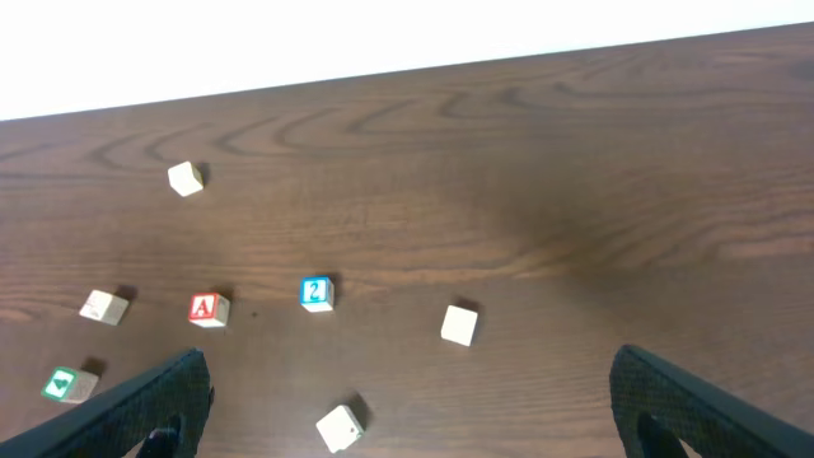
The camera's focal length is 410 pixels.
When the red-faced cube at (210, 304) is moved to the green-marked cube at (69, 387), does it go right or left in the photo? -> left
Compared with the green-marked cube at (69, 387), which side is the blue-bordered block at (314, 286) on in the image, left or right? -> right
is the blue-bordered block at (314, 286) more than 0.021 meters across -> yes
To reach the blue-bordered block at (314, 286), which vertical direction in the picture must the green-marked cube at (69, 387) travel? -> up
